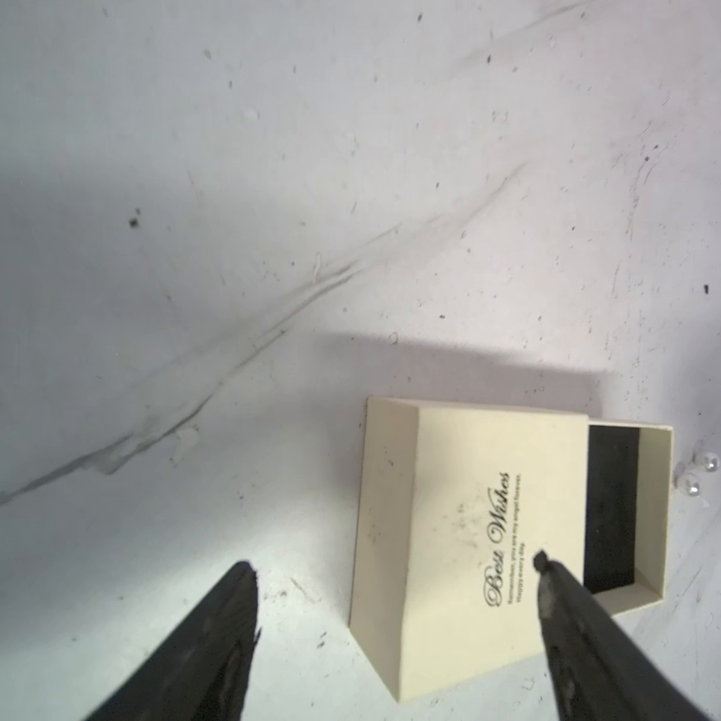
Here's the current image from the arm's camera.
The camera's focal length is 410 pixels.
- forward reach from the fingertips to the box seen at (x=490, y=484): 4.0 cm
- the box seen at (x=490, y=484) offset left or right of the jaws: Right by 2.9 cm
